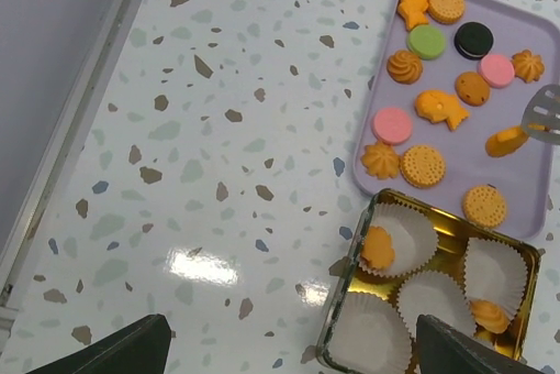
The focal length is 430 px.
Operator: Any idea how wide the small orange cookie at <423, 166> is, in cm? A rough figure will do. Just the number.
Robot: 5
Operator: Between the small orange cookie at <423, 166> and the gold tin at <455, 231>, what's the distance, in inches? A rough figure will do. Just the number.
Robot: 3
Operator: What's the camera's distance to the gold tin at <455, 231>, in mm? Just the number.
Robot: 422
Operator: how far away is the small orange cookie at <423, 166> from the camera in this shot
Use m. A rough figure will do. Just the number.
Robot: 0.46
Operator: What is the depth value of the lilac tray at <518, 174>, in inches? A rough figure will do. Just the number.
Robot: 19
